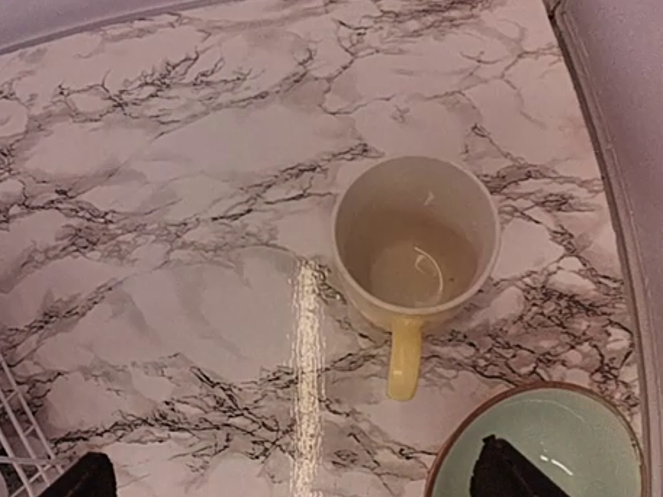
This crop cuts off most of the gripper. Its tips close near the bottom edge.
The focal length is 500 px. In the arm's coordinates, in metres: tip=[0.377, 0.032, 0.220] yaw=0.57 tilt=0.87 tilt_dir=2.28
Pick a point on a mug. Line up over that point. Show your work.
Mug: pixel (415, 223)
Going straight down, the gripper lands at: (343, 447)
Error right in the picture ≈ 0.050 m
Error up in the picture ≈ 0.126 m
Picture right, in the arm's axes = (cos(yaw), sin(yaw)) = (cos(0.57), sin(0.57)) = (0.842, 0.540)
Picture up, in the arm's axes = (-sin(yaw), cos(yaw)) = (-0.540, 0.842)
Move = error right × picture right + error up × picture up = 0.050 × (0.842, 0.540) + 0.126 × (-0.540, 0.842) = (-0.026, 0.133) m
Goal = tip + move = (0.377, 0.032) + (-0.026, 0.133) = (0.351, 0.165) m
Distance to move = √((-0.026)² + 0.133²) = 0.136 m
Lined up to begin with (within 0.02 m)? 0.136 ≥ 0.02, so no
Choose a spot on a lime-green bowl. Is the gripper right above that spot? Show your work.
Lime-green bowl: pixel (576, 438)
Going straight down, the gripper lands at: (343, 447)
Error right in the picture ≈ 0.125 m
Error up in the picture ≈ -0.007 m
Picture right, in the arm's axes = (cos(yaw), sin(yaw)) = (cos(0.57), sin(0.57)) = (0.842, 0.540)
Picture up, in the arm's axes = (-sin(yaw), cos(yaw)) = (-0.540, 0.842)
Move = error right × picture right + error up × picture up = 0.125 × (0.842, 0.540) + (-0.007) × (-0.540, 0.842) = (0.109, 0.062) m
Goal = tip + move = (0.377, 0.032) + (0.109, 0.062) = (0.486, 0.094) m
Distance to move = √(0.109² + 0.062²) = 0.125 m
Lined up (within 0.02 m)? 0.125 ≥ 0.02, so no
